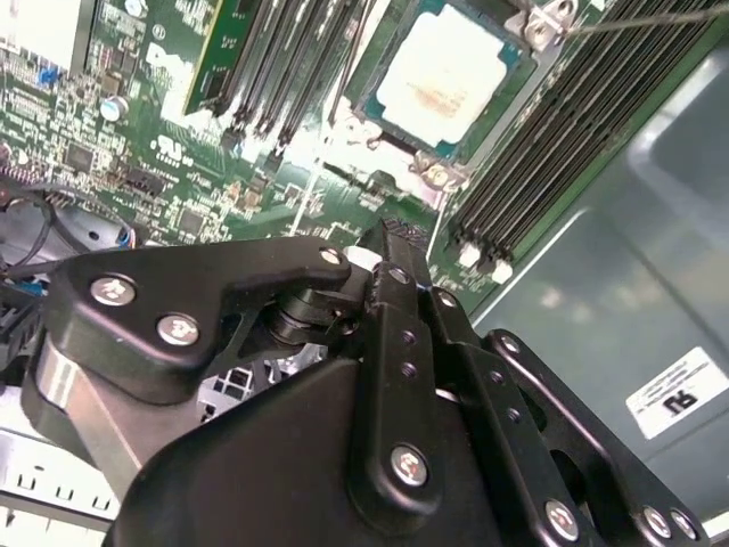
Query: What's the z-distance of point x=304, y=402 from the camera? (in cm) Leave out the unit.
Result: 7.3
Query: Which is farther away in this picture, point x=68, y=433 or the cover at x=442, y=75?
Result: cover at x=442, y=75
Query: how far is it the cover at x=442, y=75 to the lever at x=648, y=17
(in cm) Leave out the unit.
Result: 8.3
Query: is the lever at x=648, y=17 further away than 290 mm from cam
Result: No.
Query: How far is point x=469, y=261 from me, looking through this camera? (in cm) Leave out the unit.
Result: 22.3
